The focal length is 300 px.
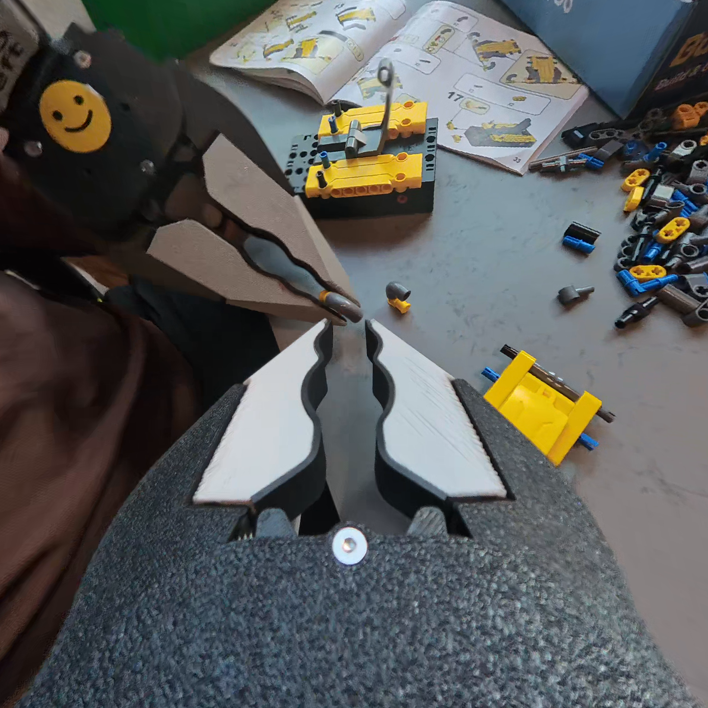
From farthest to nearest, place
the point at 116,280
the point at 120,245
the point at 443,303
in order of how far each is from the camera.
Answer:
1. the point at 116,280
2. the point at 443,303
3. the point at 120,245

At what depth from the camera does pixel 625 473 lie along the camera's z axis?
0.135 m

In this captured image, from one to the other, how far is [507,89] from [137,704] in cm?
33.9

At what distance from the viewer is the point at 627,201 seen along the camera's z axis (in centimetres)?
17.7

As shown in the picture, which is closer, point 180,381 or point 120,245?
point 120,245

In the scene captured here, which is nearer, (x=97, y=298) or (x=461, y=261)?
(x=461, y=261)

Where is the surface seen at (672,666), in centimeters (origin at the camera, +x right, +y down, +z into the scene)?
(11.8, 11.6, 11.2)

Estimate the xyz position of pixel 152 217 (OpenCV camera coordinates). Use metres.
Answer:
(-0.092, -0.062, 0.137)

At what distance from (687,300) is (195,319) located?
382 mm

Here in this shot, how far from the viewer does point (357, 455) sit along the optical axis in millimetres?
162

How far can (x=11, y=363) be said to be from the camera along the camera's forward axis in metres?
0.182

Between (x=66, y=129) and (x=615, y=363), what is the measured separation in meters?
0.270

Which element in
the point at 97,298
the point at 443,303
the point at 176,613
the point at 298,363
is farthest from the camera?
the point at 97,298

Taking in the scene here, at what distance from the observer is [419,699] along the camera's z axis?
0.037 meters

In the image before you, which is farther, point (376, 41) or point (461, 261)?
point (376, 41)

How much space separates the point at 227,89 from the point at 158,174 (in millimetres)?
266

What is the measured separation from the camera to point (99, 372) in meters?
0.217

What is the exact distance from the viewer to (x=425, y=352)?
174mm

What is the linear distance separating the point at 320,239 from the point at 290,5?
381 millimetres

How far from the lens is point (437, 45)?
0.246m

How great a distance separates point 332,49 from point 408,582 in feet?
1.219

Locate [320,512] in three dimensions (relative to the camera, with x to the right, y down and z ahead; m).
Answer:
(-0.018, 0.086, 0.162)

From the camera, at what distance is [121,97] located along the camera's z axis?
4.89 inches
